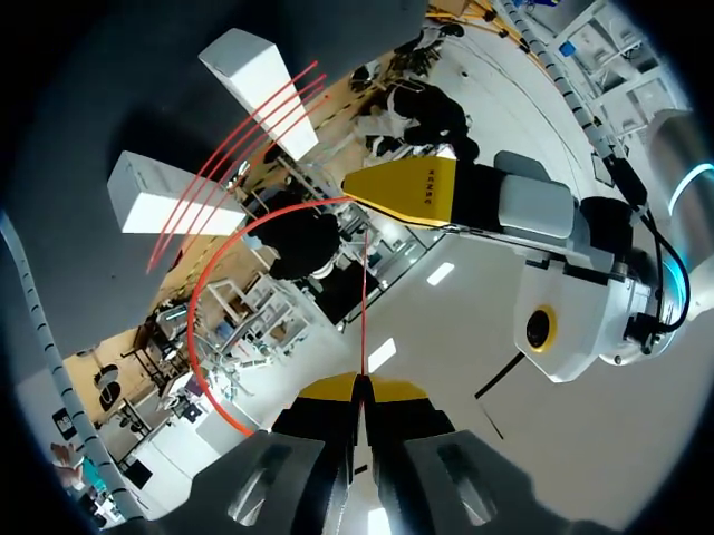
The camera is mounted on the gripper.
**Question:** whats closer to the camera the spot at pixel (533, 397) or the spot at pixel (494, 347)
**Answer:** the spot at pixel (533, 397)

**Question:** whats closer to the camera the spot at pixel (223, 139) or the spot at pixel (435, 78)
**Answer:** the spot at pixel (223, 139)

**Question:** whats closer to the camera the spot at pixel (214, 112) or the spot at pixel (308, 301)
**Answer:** the spot at pixel (214, 112)

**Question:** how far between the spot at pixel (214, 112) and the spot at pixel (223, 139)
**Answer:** 0.08 meters

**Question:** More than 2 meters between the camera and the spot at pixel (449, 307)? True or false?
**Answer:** true

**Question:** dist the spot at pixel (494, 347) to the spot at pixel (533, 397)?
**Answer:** 0.81 meters

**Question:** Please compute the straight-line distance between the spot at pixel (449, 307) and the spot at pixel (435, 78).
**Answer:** 3.27 meters

